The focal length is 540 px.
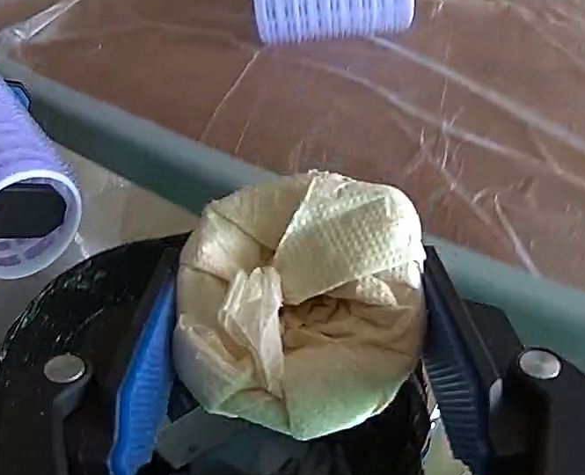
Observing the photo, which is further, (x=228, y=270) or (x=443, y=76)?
(x=443, y=76)

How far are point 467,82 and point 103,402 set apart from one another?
7.61 inches

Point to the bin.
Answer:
(47, 335)

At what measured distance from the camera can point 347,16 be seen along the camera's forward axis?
8.68 inches

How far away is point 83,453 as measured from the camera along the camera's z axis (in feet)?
0.226

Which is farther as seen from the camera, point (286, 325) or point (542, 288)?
point (542, 288)

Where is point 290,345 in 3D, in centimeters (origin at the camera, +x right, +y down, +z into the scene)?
(0.0, 2.1, 10.2)

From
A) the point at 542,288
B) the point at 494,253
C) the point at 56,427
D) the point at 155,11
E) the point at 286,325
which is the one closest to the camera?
the point at 56,427

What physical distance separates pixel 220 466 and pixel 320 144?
0.274 m

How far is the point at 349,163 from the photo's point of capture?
7.92 inches

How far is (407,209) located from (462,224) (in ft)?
0.269

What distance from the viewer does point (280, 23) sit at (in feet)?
0.726

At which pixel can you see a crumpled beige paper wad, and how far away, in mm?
[303, 309], 105 mm

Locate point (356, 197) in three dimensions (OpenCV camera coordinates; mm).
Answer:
(13, -8, 109)

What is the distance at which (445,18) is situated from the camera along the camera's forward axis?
23.6 cm

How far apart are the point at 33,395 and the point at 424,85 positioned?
191mm

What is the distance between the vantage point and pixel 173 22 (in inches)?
10.00

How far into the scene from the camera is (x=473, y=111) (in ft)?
0.677

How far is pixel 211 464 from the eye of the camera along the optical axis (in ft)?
1.244
